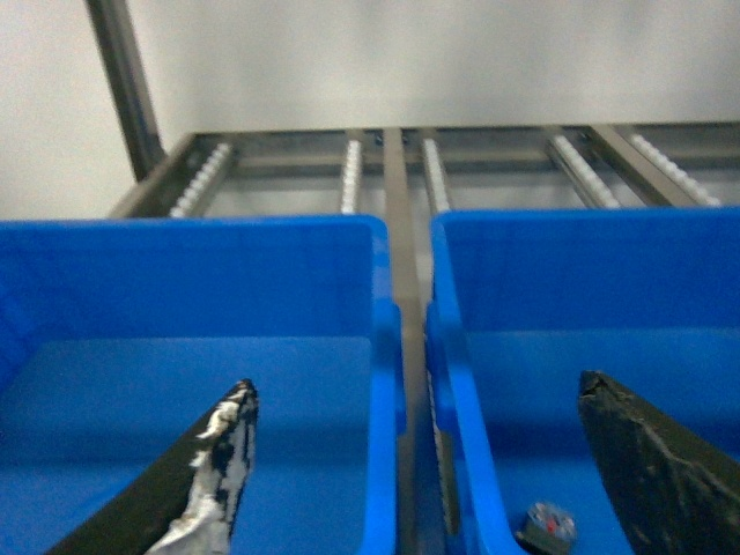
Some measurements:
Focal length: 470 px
Relative to my fingers, the red button near (x=546, y=528) is on my right.
Along the tool axis, the red button near (x=546, y=528) sits beyond the tool tip by 138mm.
